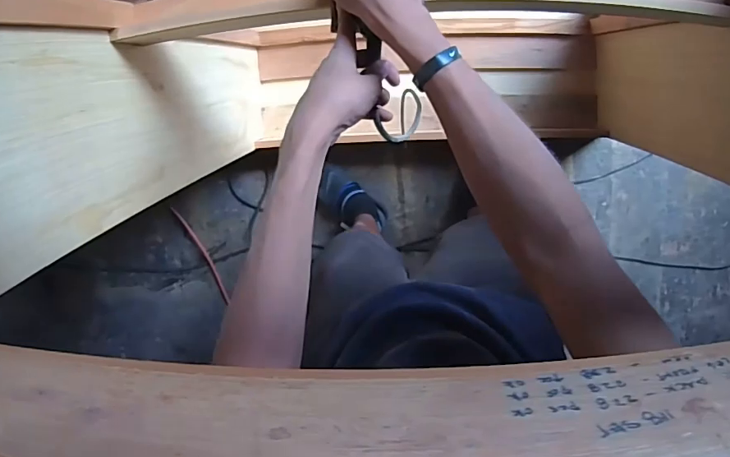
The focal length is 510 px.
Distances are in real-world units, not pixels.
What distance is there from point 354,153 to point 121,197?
0.790 metres

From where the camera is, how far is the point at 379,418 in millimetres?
211

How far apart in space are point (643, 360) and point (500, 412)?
89mm

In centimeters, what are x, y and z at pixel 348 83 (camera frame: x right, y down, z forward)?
(-1.4, -12.7, 43.3)

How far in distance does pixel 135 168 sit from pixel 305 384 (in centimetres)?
55.8

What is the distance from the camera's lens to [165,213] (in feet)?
4.933

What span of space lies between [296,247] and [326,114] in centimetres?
11.4

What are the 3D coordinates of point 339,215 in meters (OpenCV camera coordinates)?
(-0.071, -0.037, 1.393)

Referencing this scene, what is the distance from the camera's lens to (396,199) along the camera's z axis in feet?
4.650

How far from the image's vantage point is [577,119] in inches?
49.37

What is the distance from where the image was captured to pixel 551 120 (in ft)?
4.141

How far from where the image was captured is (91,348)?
1754 millimetres

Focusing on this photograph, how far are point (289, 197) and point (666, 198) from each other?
4.427 feet

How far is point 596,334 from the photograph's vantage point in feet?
1.046

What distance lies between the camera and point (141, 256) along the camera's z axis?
1520 mm

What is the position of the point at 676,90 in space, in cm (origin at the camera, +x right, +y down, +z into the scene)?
(58.3, -25.4, 78.8)

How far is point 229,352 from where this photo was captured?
1.305ft
